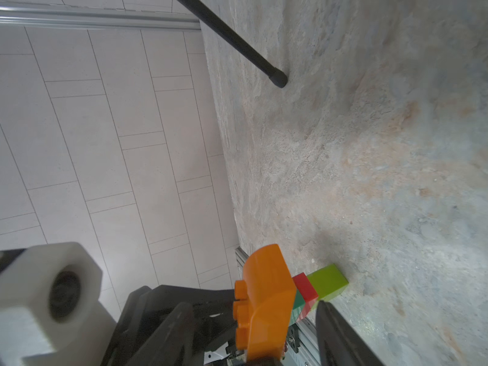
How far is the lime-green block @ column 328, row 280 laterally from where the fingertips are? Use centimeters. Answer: Something like 10.2 cm to the right.
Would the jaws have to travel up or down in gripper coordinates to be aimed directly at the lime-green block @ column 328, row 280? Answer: Move the gripper down.
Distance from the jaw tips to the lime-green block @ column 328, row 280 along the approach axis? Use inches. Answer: Close to 5.6 in.
